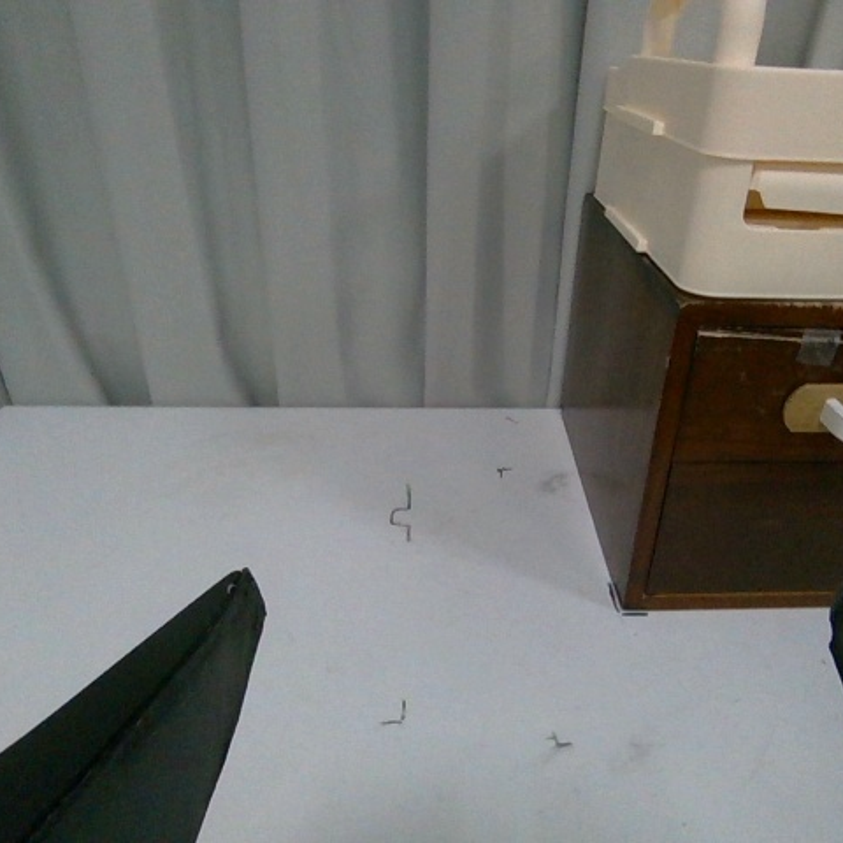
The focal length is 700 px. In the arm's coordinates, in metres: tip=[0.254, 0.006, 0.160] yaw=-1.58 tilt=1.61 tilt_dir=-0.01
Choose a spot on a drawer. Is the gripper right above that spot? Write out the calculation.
Drawer: at (752, 531)
Where the gripper would land: below the image
Offset right in the image: about 0.167 m
Offset up in the image: about 0.260 m
Image right, in the arm's axes = (cos(yaw), sin(yaw)) = (cos(-1.58), sin(-1.58)) = (-0.009, -1.000)
Image up, in the arm's axes = (-sin(yaw), cos(yaw)) = (1.000, -0.009)
Move = offset right * image right + offset up * image up = 0.167 * (-0.009, -1.000) + 0.260 * (1.000, -0.009) = (0.258, -0.169) m
New position = tip + move = (0.254, 0.006) + (0.258, -0.169) = (0.512, -0.163) m
Distance to move = sqrt(0.258^2 + (-0.169)^2) = 0.308 m
Lined up (within 0.02 m)? 0.308 >= 0.02, so no
